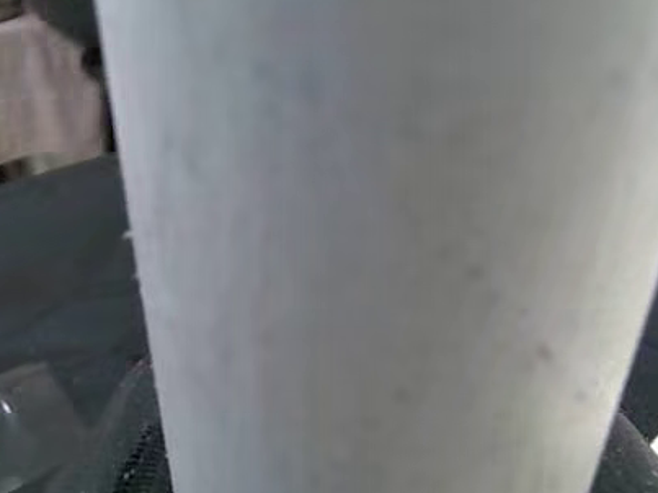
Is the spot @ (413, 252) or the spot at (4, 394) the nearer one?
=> The spot @ (413, 252) is the nearer one.
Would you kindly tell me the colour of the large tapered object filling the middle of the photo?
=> Pale grey or off-white.
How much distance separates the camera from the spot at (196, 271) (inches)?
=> 2.0in.
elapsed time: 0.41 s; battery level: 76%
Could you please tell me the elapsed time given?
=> 0.41 s
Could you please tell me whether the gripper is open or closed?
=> It can't be determined from this view.
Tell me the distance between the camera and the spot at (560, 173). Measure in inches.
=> Looks like 1.8in.
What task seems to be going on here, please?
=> Unclear; a close-up object blocks the view.
